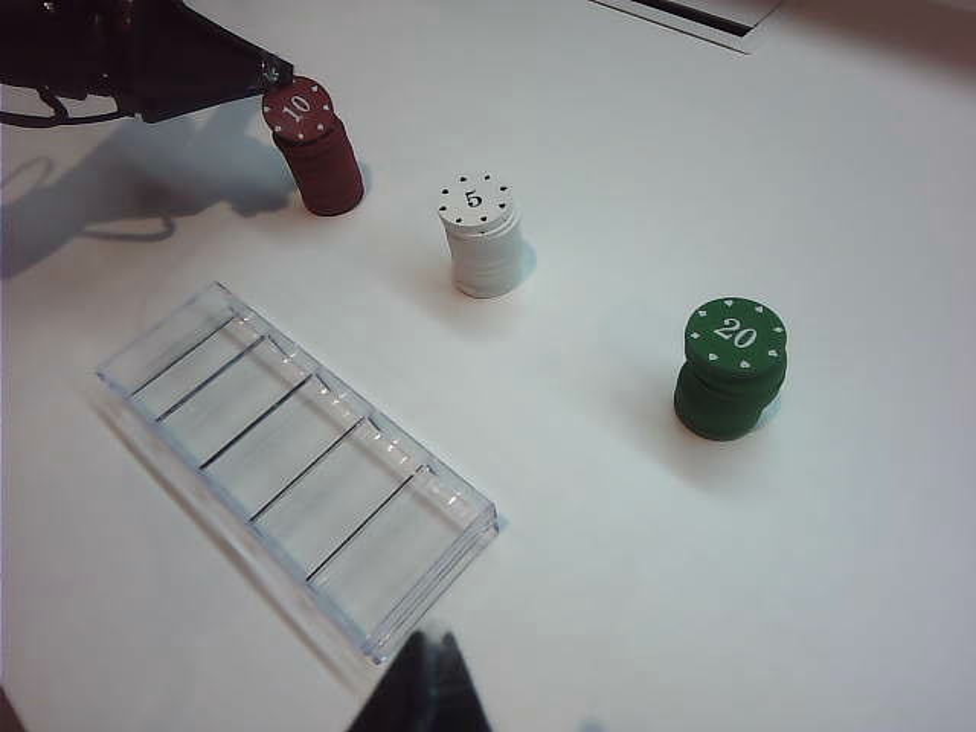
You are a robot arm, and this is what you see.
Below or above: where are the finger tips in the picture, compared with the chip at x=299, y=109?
Below.
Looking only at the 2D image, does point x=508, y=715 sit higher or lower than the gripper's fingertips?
Lower.
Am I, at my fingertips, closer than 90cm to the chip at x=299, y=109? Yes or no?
Yes.
